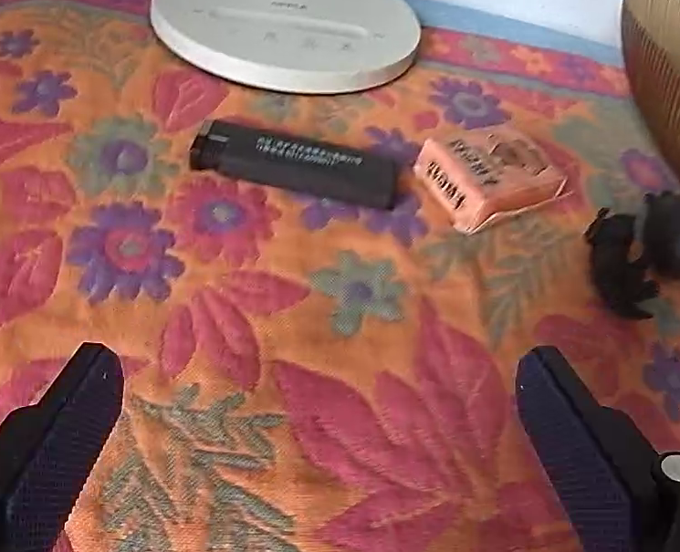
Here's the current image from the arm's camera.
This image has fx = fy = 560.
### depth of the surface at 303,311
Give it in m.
0.180m

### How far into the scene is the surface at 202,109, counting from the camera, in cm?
23.4cm

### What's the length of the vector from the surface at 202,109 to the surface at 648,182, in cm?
24.4cm

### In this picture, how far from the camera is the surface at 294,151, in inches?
8.3in

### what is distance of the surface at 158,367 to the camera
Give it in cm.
15.6cm

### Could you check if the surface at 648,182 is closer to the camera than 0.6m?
Yes

